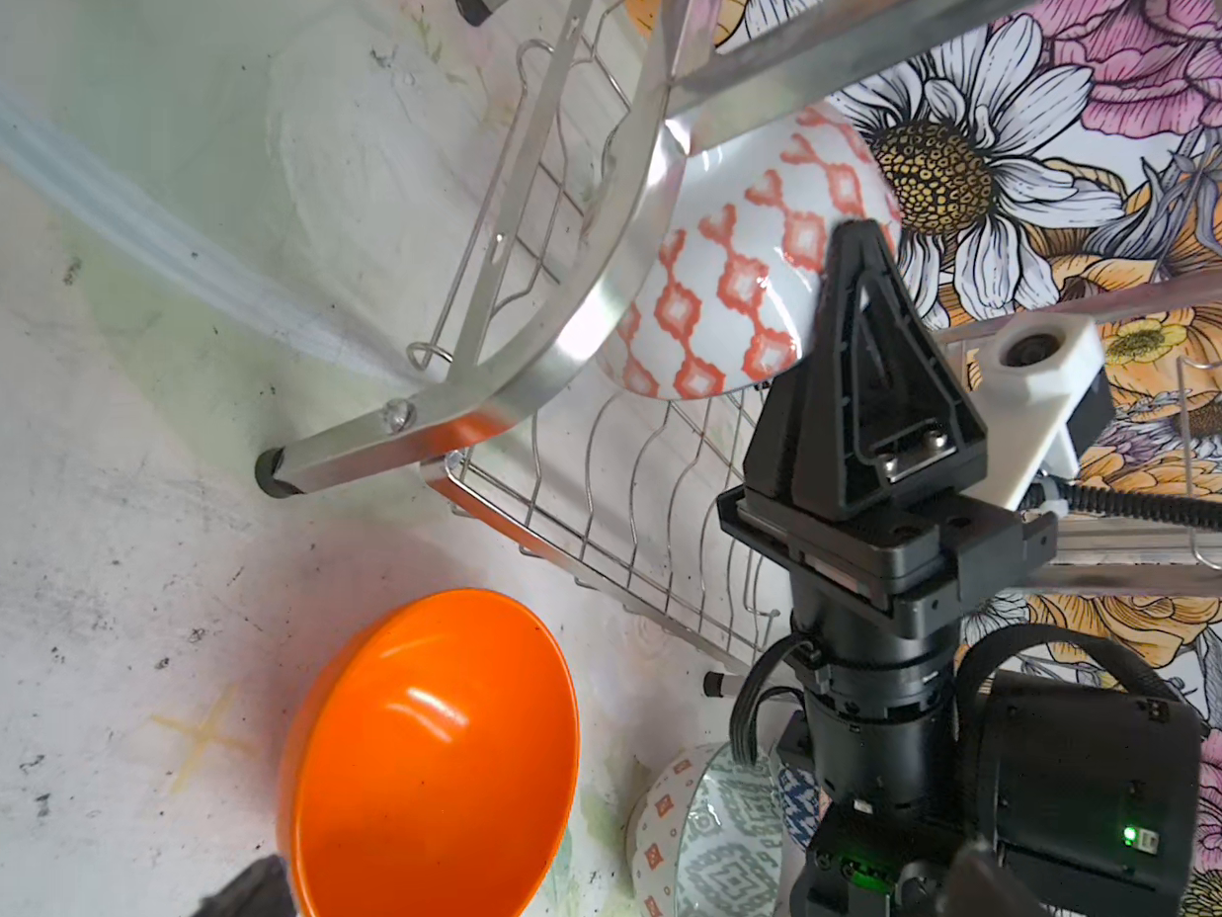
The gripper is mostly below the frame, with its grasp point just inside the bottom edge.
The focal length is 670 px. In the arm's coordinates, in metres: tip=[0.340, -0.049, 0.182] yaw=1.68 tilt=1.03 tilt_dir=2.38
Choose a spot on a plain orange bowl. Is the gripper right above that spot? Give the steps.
Plain orange bowl: pixel (433, 753)
Going straight down, the gripper lands at: (161, 751)
Gap right in the image ~ 0.087 m
Gap up in the image ~ -0.013 m
Image right, in the arm's axes = (cos(yaw), sin(yaw)) = (cos(1.68), sin(1.68)) = (-0.109, 0.994)
Image up, in the arm's axes = (-sin(yaw), cos(yaw)) = (-0.994, -0.109)
Move = gap right * image right + gap up * image up = 0.087 * (-0.109, 0.994) + (-0.013) * (-0.994, -0.109) = (0.003, 0.088) m
Goal = tip + move = (0.340, -0.049) + (0.003, 0.088) = (0.343, 0.039) m
Length of the move = sqrt(0.003**2 + 0.088**2) = 0.088 m
Lined up (within 0.02 m)? 0.088 >= 0.02, so no
